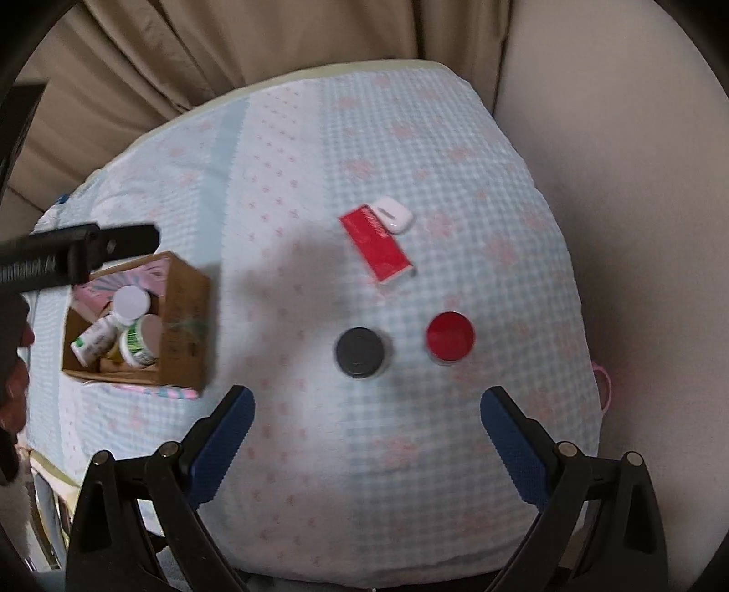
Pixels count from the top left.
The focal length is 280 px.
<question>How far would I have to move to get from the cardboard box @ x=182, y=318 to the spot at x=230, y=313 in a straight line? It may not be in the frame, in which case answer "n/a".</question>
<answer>It's about 6.7 cm.</answer>
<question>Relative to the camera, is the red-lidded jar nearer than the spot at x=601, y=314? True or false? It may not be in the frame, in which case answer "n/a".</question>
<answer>true</answer>
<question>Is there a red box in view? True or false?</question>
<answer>true</answer>
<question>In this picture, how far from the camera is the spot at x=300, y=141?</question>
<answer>Approximately 40.6 cm.</answer>
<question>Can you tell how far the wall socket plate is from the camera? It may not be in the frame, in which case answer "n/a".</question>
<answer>n/a</answer>
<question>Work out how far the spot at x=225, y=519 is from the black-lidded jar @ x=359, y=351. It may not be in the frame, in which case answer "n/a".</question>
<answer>About 29.1 cm apart.</answer>
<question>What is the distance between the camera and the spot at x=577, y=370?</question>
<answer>Close to 26.3 cm.</answer>
